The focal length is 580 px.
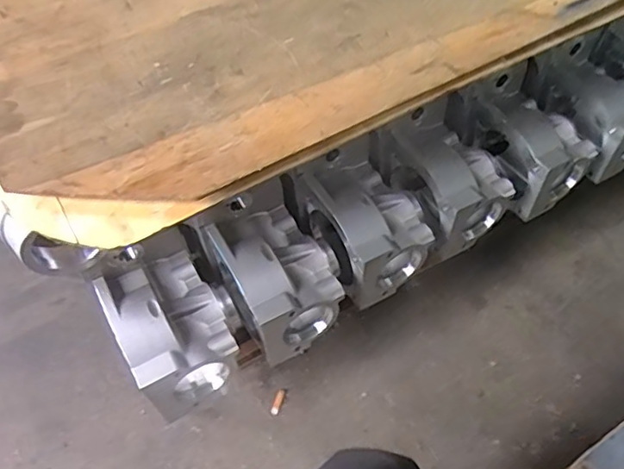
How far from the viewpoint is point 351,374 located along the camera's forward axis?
99.1 centimetres

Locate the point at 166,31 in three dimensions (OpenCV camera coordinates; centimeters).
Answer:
(-19.0, -26.6, 75.4)

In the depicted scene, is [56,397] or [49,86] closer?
[49,86]

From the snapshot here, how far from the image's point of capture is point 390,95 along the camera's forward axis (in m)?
0.65

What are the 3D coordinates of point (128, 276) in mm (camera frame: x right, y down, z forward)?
(-245, 56, 769)

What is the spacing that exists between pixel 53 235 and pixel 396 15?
502 millimetres

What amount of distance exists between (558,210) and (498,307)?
257 mm

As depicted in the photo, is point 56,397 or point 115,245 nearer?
point 115,245

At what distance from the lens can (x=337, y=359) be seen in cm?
101.0

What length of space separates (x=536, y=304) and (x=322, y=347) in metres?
0.40

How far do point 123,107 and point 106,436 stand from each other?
58.1 centimetres

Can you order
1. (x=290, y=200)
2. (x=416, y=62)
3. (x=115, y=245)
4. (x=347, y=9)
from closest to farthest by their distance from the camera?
1. (x=115, y=245)
2. (x=416, y=62)
3. (x=347, y=9)
4. (x=290, y=200)

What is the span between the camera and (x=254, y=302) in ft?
2.42

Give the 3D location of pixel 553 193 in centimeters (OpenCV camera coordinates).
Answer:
(39.4, -6.7, 93.9)

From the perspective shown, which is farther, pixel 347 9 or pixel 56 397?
pixel 56 397

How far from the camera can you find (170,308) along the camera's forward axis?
74.9 centimetres

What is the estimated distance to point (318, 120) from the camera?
25.15 inches

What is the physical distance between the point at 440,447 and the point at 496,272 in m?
0.35

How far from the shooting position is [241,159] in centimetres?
61.3

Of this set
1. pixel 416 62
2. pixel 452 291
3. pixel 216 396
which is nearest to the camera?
pixel 416 62

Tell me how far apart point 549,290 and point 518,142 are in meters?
0.34

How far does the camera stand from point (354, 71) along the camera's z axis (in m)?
0.69

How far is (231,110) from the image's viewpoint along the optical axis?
2.159ft
